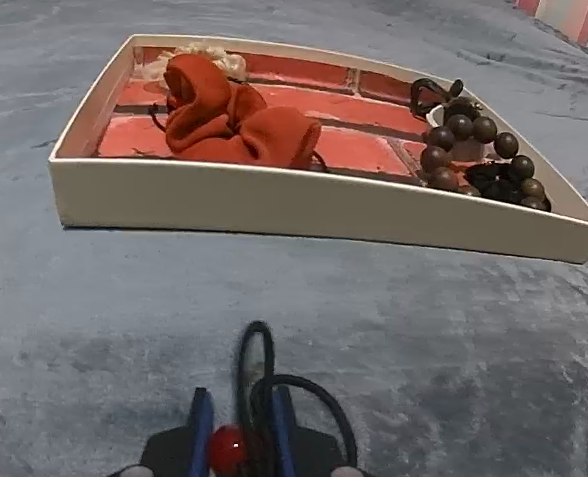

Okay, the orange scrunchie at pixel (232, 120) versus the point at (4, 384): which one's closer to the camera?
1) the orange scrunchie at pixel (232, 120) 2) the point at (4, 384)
2
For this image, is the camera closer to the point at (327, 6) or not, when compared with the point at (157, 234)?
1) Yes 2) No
2
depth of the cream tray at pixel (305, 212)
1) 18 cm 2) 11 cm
1
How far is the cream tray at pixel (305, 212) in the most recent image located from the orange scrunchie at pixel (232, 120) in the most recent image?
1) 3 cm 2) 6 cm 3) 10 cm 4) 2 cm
2
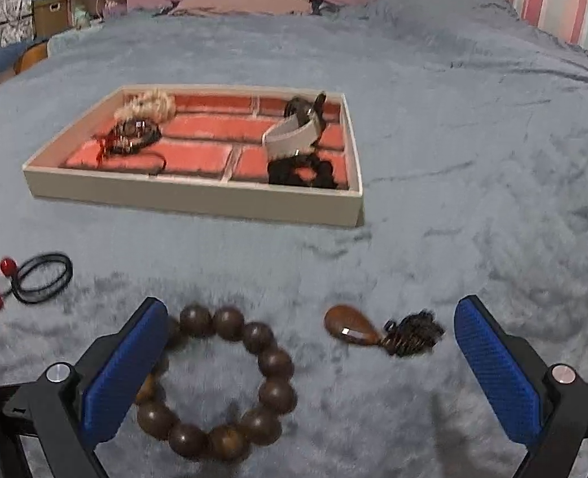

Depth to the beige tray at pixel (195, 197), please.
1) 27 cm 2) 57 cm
1
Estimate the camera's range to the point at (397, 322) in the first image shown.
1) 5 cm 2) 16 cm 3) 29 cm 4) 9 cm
2
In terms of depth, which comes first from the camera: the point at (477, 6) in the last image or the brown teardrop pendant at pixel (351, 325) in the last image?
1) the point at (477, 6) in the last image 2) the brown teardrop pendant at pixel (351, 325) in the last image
2
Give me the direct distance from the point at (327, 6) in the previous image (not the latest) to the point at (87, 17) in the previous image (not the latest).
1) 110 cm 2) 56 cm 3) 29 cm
2
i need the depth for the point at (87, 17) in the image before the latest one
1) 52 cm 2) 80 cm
1
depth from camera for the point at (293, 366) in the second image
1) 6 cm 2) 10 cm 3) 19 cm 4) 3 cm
3
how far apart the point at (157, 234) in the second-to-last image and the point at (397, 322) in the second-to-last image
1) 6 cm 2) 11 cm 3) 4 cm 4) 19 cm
2
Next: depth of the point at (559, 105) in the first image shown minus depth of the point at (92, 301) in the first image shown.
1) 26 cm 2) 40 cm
2
